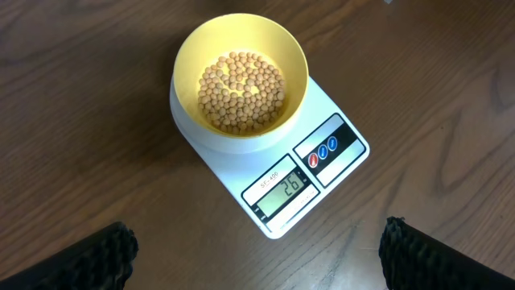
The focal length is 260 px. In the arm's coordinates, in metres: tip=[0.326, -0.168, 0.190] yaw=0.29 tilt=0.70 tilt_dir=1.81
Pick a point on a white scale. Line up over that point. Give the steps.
White scale: pixel (278, 178)
Spot straight below the gripper: (250, 220)
Error right in the image: about 0.028 m
Error up in the image: about 0.043 m
Image right, in the arm's axes = (cos(yaw), sin(yaw)) = (cos(0.29), sin(0.29)) = (0.958, 0.286)
Image up, in the arm's axes = (-sin(yaw), cos(yaw)) = (-0.286, 0.958)
Move = error right * image right + error up * image up = 0.028 * (0.958, 0.286) + 0.043 * (-0.286, 0.958) = (0.015, 0.049) m
Target = tip + move = (0.326, -0.168) + (0.015, 0.049) = (0.341, -0.119) m
Distance to move = sqrt(0.015^2 + 0.049^2) = 0.051 m
Lined up to begin with (within 0.02 m)? 0.051 >= 0.02, so no
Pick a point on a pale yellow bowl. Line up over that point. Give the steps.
Pale yellow bowl: pixel (235, 32)
Spot straight below the gripper: (250, 220)
Error right in the image: about -0.019 m
Error up in the image: about 0.178 m
Image right, in the arm's axes = (cos(yaw), sin(yaw)) = (cos(0.29), sin(0.29)) = (0.958, 0.286)
Image up, in the arm's axes = (-sin(yaw), cos(yaw)) = (-0.286, 0.958)
Move = error right * image right + error up * image up = -0.019 * (0.958, 0.286) + 0.178 * (-0.286, 0.958) = (-0.069, 0.165) m
Target = tip + move = (0.326, -0.168) + (-0.069, 0.165) = (0.257, -0.003) m
Distance to move = sqrt((-0.069)^2 + 0.165^2) = 0.179 m
Lined up to begin with (within 0.02 m)? 0.179 >= 0.02, so no
